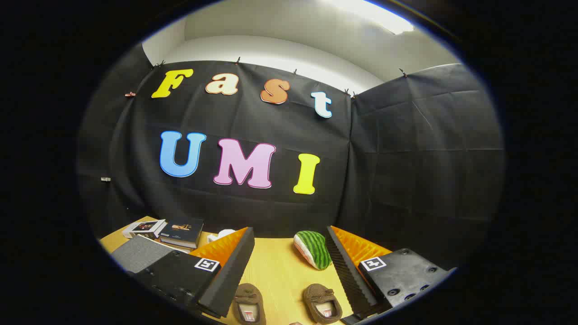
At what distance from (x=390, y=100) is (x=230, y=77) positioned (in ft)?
4.040

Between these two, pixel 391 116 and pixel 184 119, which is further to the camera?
pixel 391 116

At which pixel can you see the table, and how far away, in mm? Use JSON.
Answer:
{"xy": [280, 266], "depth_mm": 487}

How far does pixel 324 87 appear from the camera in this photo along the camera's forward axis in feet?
3.821

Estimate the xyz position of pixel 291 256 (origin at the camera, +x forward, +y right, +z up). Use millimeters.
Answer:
(584, -6, -478)

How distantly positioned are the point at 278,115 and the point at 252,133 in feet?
0.810

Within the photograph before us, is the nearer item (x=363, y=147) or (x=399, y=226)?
(x=399, y=226)

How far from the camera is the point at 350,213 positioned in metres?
1.042

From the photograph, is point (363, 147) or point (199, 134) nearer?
point (199, 134)

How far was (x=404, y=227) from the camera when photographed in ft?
2.009

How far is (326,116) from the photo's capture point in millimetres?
1125

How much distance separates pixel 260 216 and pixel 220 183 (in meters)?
0.348

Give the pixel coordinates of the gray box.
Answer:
[140, 255]

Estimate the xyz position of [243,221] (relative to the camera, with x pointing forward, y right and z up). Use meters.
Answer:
(0.849, -0.311, -0.385)

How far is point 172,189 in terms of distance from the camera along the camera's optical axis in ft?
2.293

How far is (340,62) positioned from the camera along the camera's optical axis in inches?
60.46

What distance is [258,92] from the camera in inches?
36.59

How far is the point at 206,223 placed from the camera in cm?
76.0

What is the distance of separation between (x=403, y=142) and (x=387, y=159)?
172 millimetres
